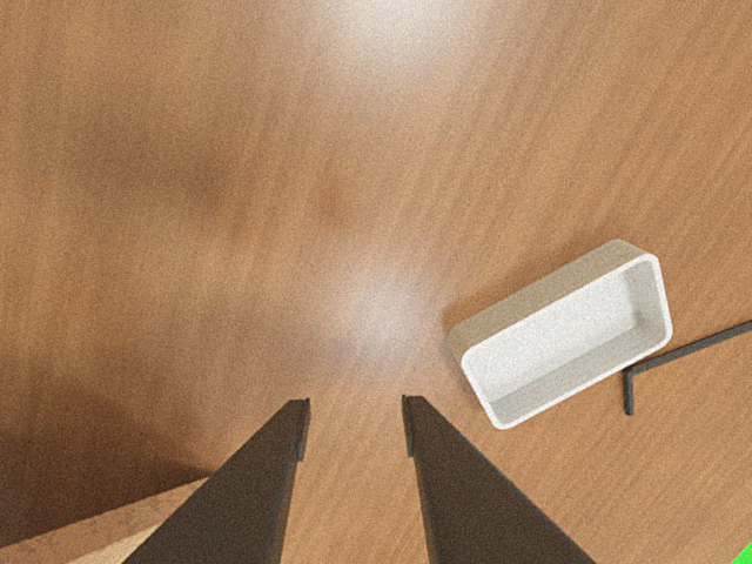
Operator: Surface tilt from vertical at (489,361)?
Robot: 90°.
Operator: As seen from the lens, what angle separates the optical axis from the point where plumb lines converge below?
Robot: 27°.
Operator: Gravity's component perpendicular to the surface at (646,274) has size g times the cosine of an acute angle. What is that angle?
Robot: 90°.
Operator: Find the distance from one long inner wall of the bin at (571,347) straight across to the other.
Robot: 4.4cm.
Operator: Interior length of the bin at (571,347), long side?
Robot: 8.0cm.
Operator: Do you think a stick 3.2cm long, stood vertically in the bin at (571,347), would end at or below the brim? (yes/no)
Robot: No.
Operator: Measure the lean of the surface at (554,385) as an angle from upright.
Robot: 0°.
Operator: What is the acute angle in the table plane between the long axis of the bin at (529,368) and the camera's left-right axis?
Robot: 28°.
